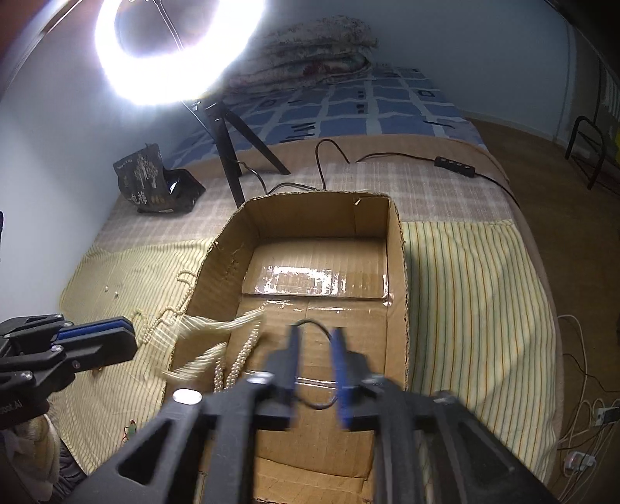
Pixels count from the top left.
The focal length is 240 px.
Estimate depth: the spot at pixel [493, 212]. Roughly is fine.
Roughly 10 inches from the viewpoint.
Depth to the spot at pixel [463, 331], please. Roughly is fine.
Somewhere near 7 inches.
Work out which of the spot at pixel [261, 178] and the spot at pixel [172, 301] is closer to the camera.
Looks like the spot at pixel [172, 301].
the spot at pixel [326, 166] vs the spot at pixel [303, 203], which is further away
It would be the spot at pixel [326, 166].
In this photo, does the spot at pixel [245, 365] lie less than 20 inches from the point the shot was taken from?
yes
